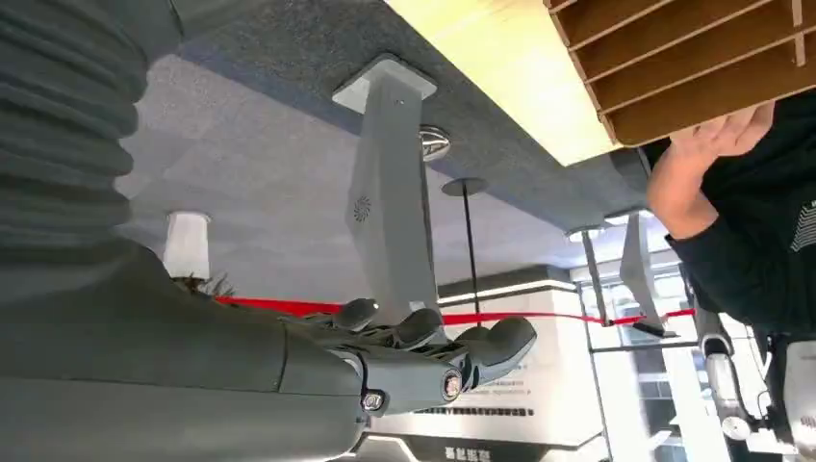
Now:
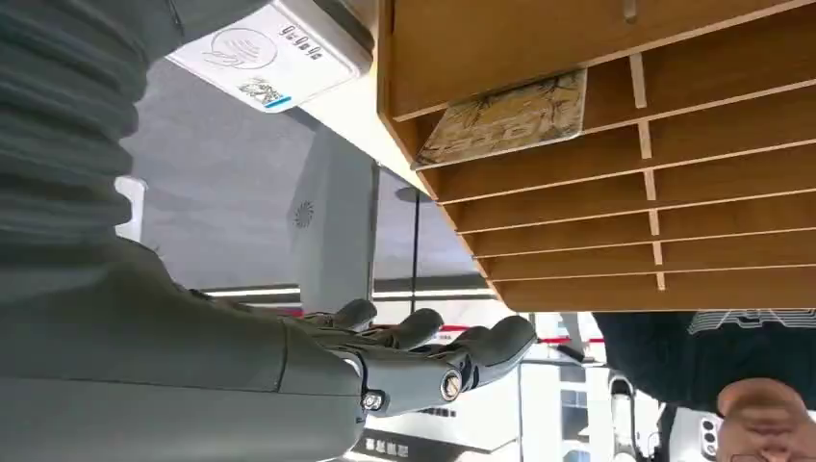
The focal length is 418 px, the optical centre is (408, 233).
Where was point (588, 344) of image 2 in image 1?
[666, 318]
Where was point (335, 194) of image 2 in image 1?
[389, 185]
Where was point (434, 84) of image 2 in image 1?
out of view
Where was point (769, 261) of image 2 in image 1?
out of view
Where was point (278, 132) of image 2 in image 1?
[323, 143]
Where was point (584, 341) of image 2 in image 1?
[661, 315]
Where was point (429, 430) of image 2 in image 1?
[509, 432]
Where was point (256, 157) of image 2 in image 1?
[305, 172]
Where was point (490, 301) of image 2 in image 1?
[548, 292]
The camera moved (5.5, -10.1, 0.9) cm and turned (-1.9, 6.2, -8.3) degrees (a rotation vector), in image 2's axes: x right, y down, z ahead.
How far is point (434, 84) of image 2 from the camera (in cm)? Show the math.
Same point in image 1: out of view, so can't triangulate
Depth by eye ≈ 17.1 cm
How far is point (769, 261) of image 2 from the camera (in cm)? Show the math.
Same point in image 1: out of view, so can't triangulate
Depth by eye ≈ 18.9 cm
